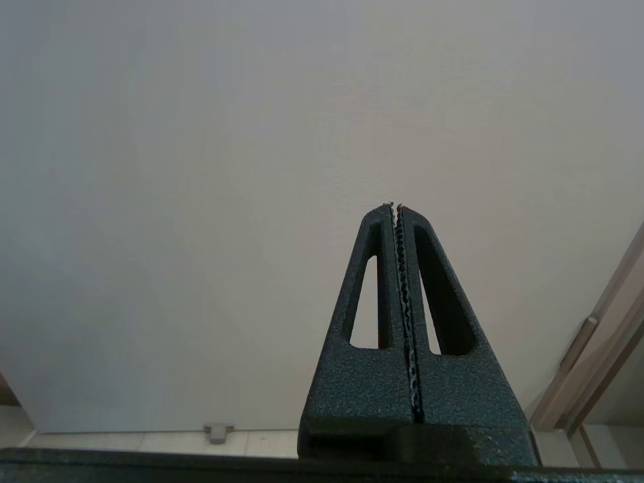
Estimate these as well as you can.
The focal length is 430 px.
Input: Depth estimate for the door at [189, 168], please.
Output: I'd estimate 50.3 cm.
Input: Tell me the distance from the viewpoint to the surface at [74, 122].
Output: Somewhere near 47.8 cm.
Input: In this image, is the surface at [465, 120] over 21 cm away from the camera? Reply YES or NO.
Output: YES
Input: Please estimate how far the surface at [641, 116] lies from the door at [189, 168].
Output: About 49.9 cm, straight-line.
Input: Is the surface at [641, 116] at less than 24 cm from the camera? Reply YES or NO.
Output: NO
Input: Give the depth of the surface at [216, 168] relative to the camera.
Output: Somewhere near 50.2 cm.
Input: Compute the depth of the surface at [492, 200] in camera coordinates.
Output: 50.9 cm from the camera.
